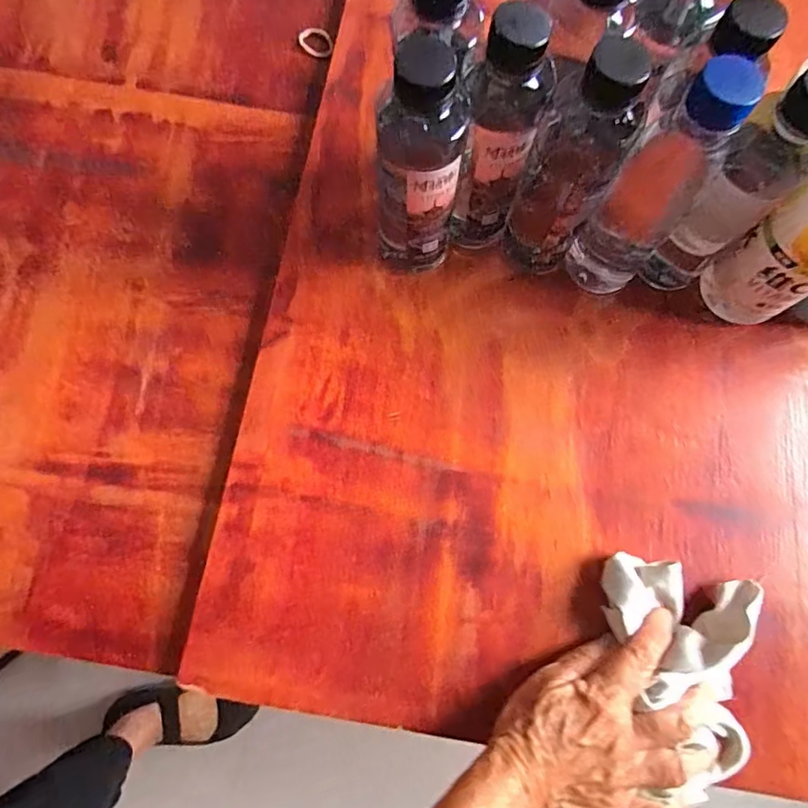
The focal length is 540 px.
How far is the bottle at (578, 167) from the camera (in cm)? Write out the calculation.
Edge pixels: (634, 38), (520, 265)
Physical size: about 16.5 cm
Apparent size = sqrt((634 - 520)^2 + (265 - 38)^2) = 254 px
Distance = focal length * physical size / apparent size = 540 * 16.5 / 254 = 35.1 cm
